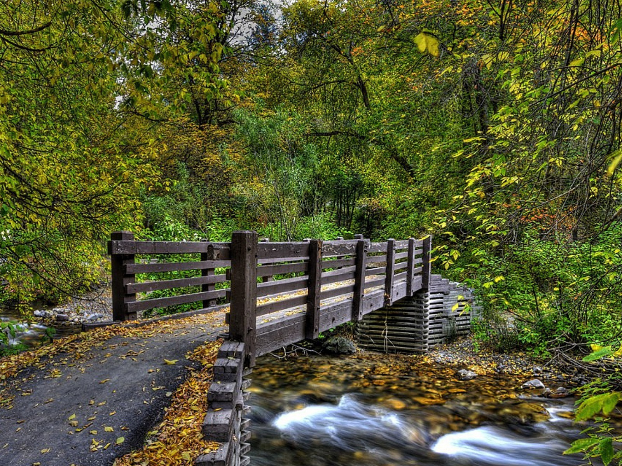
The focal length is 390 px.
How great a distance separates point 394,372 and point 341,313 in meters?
3.47

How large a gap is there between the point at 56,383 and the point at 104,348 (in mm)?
954

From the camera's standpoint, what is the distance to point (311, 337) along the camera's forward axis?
5.90 m

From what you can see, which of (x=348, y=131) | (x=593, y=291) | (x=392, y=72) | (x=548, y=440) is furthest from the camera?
(x=348, y=131)

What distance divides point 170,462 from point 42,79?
17.7 feet

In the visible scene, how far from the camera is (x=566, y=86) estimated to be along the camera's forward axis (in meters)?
2.15

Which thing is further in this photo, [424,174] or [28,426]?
[424,174]

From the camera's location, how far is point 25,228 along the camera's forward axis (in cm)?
709

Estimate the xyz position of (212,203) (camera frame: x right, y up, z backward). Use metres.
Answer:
(-3.86, 1.16, -15.42)

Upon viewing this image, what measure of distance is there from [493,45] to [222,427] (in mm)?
4290

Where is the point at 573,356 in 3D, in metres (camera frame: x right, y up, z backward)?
(5.90, -2.78, -8.69)

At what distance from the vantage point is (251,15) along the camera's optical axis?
60.2 feet

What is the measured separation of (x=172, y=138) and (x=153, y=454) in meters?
15.3

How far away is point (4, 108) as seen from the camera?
17.6ft

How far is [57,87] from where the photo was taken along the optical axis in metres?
6.12

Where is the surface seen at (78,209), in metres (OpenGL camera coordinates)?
(-3.26, 0.33, -5.54)

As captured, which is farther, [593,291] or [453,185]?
[453,185]

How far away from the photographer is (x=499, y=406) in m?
7.54

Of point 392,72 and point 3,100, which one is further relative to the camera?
point 392,72

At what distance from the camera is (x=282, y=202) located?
12743mm

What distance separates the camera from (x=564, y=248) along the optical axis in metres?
2.78

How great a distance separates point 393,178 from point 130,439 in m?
14.4

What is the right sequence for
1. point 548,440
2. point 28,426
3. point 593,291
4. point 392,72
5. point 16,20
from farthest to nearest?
1. point 392,72
2. point 548,440
3. point 16,20
4. point 28,426
5. point 593,291
